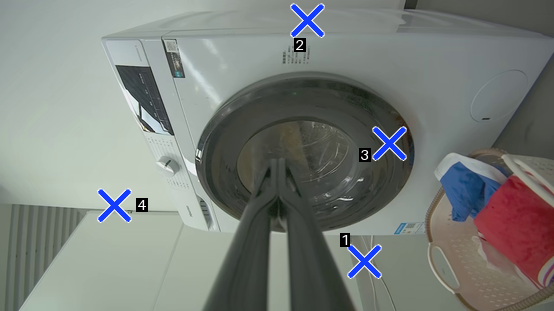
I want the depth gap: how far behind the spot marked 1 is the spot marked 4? about 30.2 cm
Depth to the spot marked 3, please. about 42.8 cm
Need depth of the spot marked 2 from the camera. about 49.5 cm
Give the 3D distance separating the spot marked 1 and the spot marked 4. about 186.9 cm
